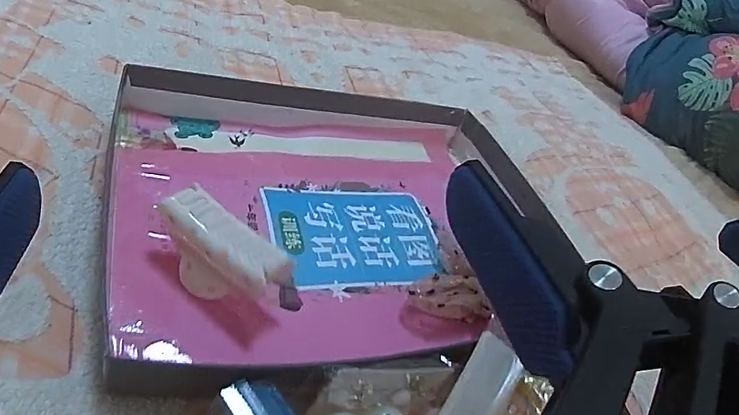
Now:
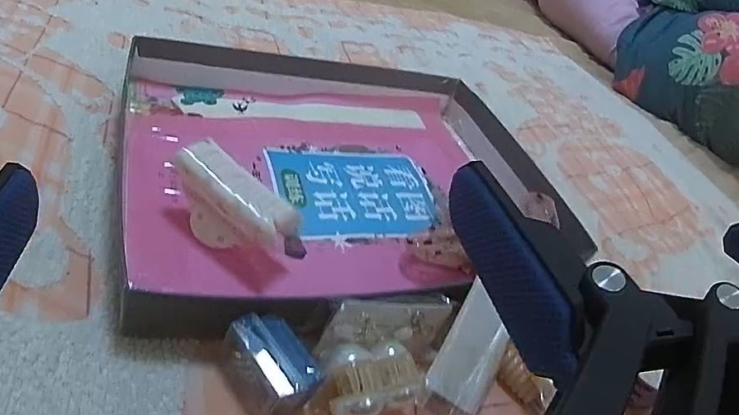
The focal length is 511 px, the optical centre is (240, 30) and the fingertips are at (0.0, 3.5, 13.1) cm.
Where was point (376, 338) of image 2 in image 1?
[373, 404]
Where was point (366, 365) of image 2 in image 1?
out of view
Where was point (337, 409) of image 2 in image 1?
out of view
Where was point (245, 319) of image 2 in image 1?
[234, 387]
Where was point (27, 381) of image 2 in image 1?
out of view
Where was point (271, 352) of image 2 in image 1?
out of view
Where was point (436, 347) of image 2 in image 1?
[435, 407]
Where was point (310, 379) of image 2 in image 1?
out of view
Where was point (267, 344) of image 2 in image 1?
[256, 411]
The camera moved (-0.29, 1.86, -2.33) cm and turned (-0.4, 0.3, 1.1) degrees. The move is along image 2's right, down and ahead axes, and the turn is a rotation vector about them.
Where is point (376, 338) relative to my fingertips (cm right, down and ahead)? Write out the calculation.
Match in image 1: (373, 404)
Lens distortion: too large to triangulate
Depth ≈ 19.5 cm
Right of the camera ≈ 6.2 cm
Down from the camera ≈ 14.0 cm
Offset = (right, down, depth) - fingertips = (6.2, 14.0, 19.5) - (0.0, 3.5, 13.1) = (6.2, 10.5, 6.4) cm
Would the fingertips close on that exact spot? no
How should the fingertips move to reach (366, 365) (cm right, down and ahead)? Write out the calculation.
Match in image 1: out of view, so can't triangulate
Depth ≈ 17.5 cm
Right of the camera ≈ 5.3 cm
Down from the camera ≈ 14.1 cm
Offset = (right, down, depth) - fingertips = (5.3, 14.1, 17.5) - (0.0, 3.5, 13.1) = (5.3, 10.6, 4.4) cm
Would the fingertips close on that exact spot? no
